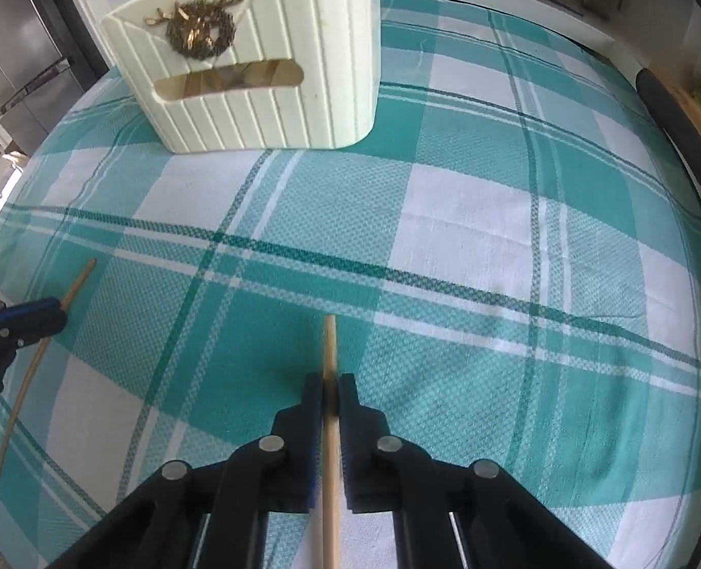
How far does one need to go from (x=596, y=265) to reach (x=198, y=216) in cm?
24.0

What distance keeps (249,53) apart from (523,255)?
0.575 ft

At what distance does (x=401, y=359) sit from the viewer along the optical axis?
0.132 m

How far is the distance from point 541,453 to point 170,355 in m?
0.185

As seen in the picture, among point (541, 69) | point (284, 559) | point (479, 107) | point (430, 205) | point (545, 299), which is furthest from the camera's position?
point (541, 69)

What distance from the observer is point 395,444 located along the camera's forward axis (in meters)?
0.071

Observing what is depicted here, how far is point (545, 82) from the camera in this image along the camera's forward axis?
232 mm

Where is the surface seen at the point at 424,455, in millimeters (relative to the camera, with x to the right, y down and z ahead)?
(19, 41, 67)

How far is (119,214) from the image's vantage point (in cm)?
17.4

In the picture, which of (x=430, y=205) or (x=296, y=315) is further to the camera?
(x=430, y=205)

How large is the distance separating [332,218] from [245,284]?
0.056m

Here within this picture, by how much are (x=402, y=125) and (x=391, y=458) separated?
0.197m

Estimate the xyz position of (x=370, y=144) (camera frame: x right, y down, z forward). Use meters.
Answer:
(0.013, -0.089, 0.185)

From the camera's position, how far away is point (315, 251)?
0.508 ft

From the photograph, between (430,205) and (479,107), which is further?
(479,107)

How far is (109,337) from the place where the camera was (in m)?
0.138

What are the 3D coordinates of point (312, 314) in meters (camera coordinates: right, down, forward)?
(-0.017, 0.014, 0.141)

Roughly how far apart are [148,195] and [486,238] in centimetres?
21.6

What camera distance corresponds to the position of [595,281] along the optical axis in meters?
0.143

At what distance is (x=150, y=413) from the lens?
121 mm

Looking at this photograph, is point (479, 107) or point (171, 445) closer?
point (171, 445)

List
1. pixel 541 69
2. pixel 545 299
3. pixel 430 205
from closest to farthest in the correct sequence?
1. pixel 545 299
2. pixel 430 205
3. pixel 541 69

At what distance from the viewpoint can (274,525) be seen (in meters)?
0.102
